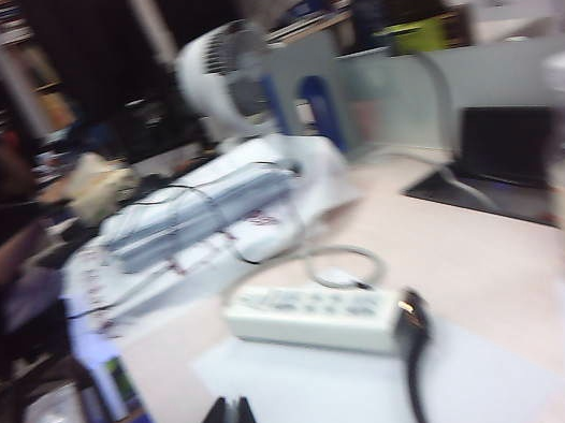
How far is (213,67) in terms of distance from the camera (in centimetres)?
103.4

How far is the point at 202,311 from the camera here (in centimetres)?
62.9

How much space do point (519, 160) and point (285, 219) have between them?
325 millimetres

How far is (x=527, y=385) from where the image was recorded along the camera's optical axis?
0.373 metres

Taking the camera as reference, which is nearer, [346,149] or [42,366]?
[346,149]

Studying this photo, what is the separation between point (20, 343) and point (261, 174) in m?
1.236

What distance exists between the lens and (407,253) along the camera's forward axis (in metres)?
0.589

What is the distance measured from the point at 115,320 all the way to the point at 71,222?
0.564m

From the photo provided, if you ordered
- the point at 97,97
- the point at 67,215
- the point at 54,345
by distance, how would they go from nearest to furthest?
the point at 97,97
the point at 67,215
the point at 54,345

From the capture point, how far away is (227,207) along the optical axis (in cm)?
76.6

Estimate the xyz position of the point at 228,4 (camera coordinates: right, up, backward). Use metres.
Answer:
(-0.152, 0.579, -1.374)

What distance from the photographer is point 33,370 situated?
71.65 inches

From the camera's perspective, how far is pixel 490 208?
61.4cm

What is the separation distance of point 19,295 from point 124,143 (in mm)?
642

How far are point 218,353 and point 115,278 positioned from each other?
287 millimetres

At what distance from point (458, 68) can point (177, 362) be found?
0.558 m

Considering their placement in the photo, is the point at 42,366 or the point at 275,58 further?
the point at 42,366

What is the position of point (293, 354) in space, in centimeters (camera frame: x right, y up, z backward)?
(1.1, -14.6, -49.6)

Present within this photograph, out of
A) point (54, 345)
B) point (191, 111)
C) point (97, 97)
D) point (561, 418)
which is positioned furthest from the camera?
point (54, 345)

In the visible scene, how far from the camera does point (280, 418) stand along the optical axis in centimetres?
42.7

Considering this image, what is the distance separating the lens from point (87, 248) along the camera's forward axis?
0.900 m

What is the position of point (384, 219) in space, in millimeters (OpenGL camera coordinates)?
(142, -11, -683)

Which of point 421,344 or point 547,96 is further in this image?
point 547,96
